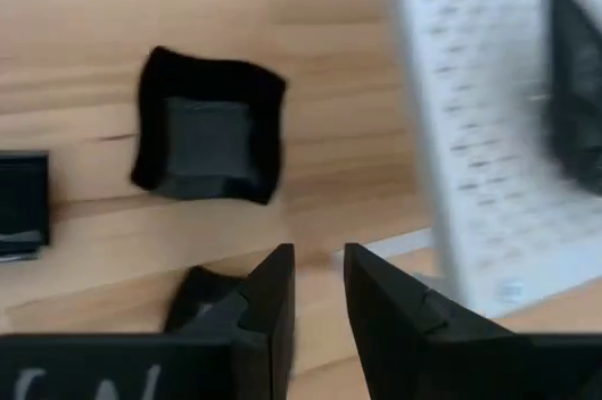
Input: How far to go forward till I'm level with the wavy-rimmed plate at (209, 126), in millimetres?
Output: 158 mm
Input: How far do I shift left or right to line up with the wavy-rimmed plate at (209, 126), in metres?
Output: left by 0.065 m
